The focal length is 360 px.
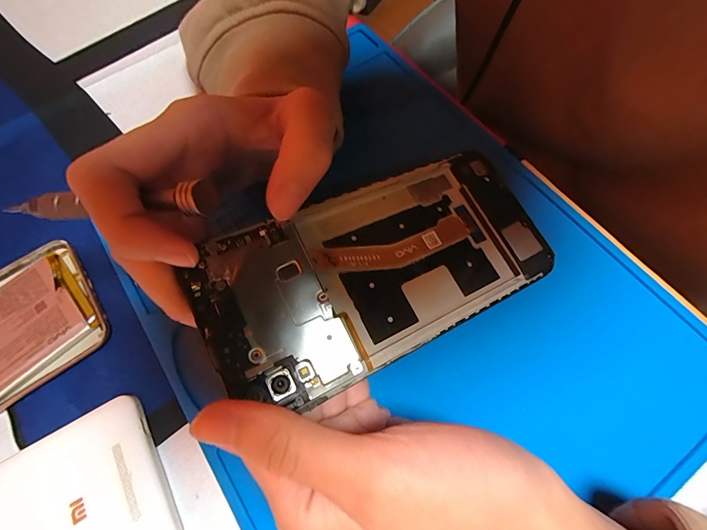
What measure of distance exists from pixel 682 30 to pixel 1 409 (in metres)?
0.388

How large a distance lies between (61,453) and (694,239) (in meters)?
0.374

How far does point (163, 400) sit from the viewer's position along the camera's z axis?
0.177 meters

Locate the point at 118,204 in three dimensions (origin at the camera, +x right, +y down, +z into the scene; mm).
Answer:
(-69, -18, 106)

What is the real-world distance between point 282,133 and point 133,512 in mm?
172

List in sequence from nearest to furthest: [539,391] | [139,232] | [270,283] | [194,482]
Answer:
[139,232]
[270,283]
[194,482]
[539,391]

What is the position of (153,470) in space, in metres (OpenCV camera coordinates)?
(-0.089, 0.092, 0.161)

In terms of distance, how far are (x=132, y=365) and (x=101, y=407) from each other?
0.022 m

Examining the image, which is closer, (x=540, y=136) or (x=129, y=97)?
(x=129, y=97)

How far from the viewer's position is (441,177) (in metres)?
0.174

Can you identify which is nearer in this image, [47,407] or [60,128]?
[47,407]

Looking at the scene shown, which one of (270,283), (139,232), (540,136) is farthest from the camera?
(540,136)

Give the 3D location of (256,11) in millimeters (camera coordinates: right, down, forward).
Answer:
(-53, -138, 195)

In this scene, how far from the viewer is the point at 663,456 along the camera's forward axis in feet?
0.521

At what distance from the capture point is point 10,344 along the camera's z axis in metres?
0.185

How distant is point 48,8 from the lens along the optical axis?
0.304 metres

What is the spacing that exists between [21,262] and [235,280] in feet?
0.537

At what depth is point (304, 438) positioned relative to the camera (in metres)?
0.104

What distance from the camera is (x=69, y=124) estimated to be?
0.254 m

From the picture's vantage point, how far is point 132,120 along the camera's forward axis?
0.258 metres

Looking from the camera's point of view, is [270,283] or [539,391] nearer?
[270,283]

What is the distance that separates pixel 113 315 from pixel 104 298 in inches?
0.48

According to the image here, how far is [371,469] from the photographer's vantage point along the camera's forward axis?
9.8 centimetres
